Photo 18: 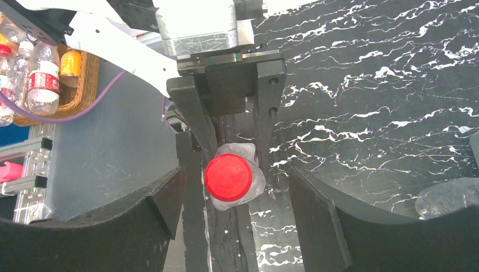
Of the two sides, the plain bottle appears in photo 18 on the left.
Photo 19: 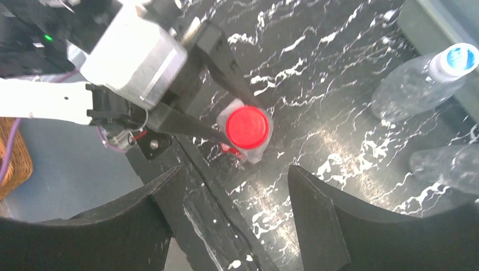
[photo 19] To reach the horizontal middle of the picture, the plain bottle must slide left.
